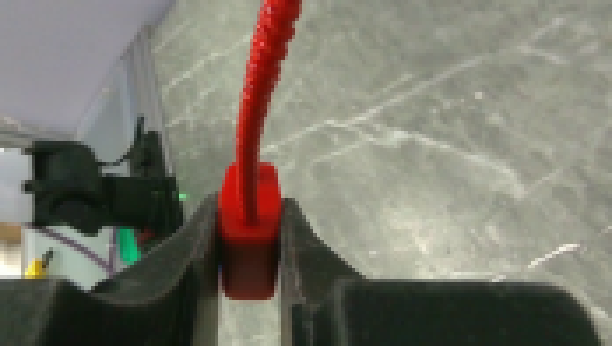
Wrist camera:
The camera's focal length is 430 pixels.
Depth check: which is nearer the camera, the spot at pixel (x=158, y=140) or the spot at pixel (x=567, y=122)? the spot at pixel (x=567, y=122)
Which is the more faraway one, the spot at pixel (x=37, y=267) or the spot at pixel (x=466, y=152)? the spot at pixel (x=37, y=267)
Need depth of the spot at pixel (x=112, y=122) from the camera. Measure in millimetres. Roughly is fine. 655 mm
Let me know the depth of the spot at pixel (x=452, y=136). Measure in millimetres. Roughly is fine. 285 mm
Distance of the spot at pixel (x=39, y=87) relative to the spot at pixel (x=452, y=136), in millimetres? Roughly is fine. 664 mm
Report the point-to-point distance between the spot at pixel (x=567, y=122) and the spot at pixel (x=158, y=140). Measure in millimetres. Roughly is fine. 450 mm
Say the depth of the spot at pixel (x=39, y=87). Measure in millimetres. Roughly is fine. 659 mm
